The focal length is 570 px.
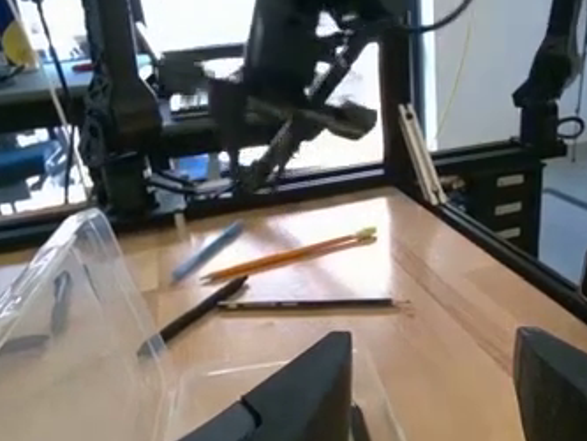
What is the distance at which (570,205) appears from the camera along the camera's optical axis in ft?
10.101

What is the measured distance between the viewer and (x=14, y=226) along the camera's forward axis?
0.797 meters

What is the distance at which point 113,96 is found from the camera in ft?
2.294

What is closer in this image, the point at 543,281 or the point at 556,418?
the point at 556,418

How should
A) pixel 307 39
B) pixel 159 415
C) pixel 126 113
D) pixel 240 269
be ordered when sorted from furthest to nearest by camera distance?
pixel 126 113
pixel 240 269
pixel 307 39
pixel 159 415

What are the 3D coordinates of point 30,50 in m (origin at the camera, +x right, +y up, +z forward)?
(-0.567, 0.369, 1.362)

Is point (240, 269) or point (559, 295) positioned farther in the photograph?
point (240, 269)

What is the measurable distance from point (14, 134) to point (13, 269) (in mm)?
503

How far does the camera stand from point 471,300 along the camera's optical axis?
49.0 centimetres

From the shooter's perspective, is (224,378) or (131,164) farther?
(131,164)

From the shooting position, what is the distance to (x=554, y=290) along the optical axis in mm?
474

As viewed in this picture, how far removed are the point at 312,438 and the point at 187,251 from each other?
626 millimetres

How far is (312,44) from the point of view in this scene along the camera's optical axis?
48.1 centimetres

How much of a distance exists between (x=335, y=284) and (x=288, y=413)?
0.486 metres

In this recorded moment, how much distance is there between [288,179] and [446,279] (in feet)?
1.185

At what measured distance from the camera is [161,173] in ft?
2.723

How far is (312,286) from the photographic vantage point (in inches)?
21.91

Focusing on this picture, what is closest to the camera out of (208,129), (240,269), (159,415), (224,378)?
(159,415)

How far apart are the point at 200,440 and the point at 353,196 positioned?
0.753 meters

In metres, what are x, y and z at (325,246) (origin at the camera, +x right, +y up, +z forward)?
(0.038, -0.030, 0.644)

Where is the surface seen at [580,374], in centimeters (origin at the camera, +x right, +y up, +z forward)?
(4.3, -2.3, 7.9)

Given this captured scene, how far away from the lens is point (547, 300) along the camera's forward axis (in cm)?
47.4

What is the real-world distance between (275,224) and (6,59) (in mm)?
941
